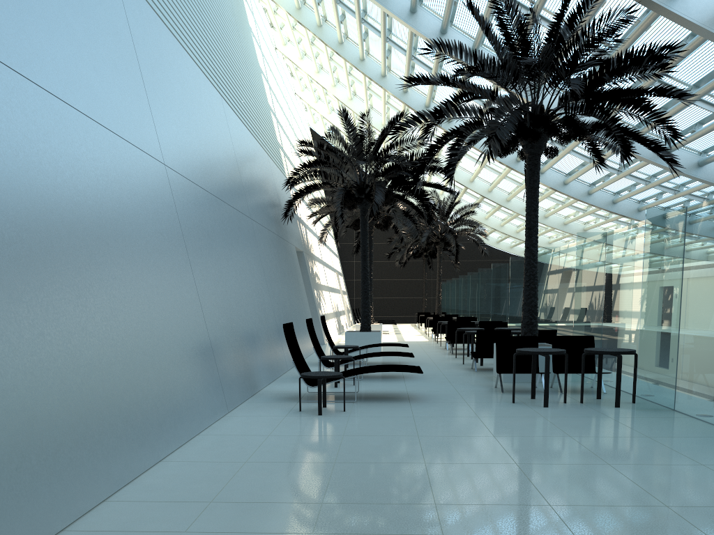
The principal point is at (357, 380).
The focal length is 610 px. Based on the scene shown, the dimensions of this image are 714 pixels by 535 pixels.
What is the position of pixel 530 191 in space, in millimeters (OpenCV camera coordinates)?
(3167, -3449, 11066)

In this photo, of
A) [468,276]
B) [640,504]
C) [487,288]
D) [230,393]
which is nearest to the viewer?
[640,504]

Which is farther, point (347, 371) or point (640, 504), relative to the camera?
point (347, 371)

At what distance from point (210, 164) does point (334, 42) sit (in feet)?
47.8

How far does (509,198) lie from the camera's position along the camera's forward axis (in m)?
27.7

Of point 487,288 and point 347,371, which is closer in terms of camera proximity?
point 347,371

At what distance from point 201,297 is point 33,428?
14.5 feet

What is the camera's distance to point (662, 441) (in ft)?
20.8

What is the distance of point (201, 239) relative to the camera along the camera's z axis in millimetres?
8625

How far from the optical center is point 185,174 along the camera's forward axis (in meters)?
8.58

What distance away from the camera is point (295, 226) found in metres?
20.3

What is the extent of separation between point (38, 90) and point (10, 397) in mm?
2761

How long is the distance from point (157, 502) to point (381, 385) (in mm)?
6558

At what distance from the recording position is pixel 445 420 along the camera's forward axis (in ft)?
24.7

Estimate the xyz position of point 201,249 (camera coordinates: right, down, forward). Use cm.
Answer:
(-218, -183, 851)

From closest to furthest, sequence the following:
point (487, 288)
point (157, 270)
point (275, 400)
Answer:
point (157, 270), point (275, 400), point (487, 288)

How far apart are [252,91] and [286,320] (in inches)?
295

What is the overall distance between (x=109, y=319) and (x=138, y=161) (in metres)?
2.49

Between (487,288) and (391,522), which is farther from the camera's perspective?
(487,288)

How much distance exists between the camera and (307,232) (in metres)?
23.6

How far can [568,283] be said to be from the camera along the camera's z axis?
503 inches

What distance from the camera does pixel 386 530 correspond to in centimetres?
390

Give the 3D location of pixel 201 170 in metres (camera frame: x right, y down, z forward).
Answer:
(-2.43, -3.30, 9.53)
